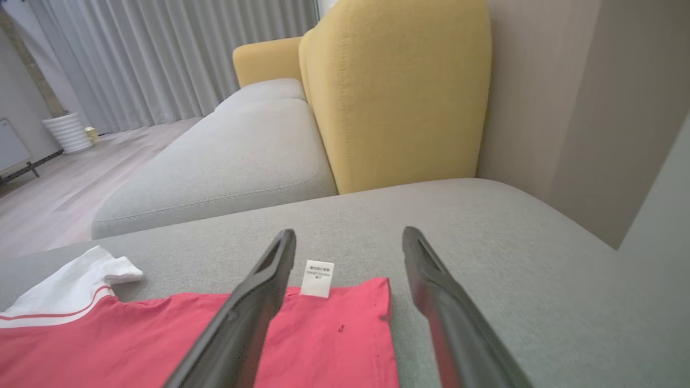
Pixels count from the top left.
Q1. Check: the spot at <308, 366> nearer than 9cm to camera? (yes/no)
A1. No.

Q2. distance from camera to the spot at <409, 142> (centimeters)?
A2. 51.0cm.

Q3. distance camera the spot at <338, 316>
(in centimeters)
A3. 22.6cm.

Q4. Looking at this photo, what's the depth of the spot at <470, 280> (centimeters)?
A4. 25.5cm.

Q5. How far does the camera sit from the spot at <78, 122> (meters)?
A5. 2.600m.

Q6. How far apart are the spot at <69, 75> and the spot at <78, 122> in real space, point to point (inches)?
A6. 34.7in.

